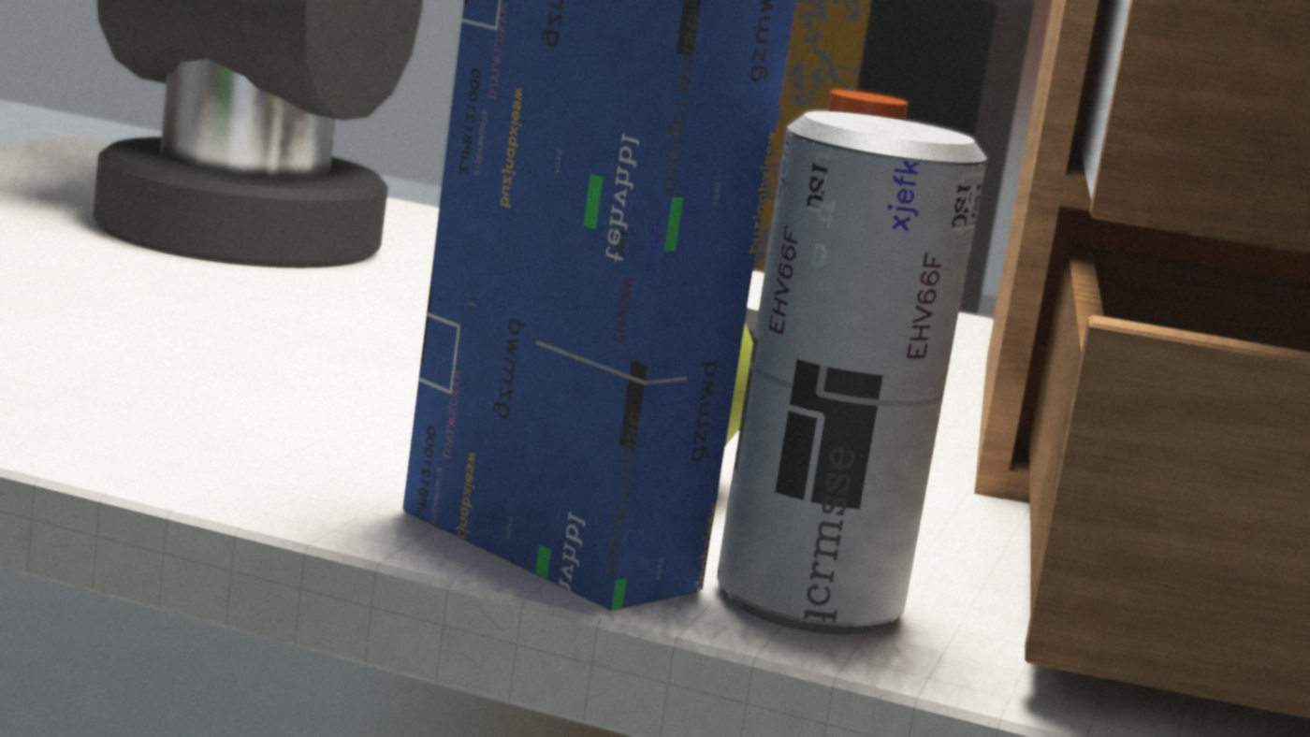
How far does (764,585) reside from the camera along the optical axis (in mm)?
569

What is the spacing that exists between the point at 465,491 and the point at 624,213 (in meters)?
0.101

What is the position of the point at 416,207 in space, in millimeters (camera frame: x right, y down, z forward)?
(-124, -84, 1116)

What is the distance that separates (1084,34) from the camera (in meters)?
0.691

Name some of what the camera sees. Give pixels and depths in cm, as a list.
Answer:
- can [848,369]: 55.0 cm

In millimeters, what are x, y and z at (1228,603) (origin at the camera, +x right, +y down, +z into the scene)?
(141, 58, 526)

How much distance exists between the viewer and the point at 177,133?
934 millimetres

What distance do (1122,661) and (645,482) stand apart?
130mm

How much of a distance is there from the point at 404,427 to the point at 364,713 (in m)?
1.611

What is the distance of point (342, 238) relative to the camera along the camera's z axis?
93.3 cm

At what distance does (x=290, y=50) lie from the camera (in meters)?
0.893

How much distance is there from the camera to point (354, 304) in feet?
2.866

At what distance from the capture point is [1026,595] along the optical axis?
0.629 meters

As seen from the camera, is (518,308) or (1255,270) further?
(1255,270)

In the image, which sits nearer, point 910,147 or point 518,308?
point 910,147

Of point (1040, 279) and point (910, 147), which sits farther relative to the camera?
point (1040, 279)

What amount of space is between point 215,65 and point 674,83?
0.434m

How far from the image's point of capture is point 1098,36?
31.91 inches
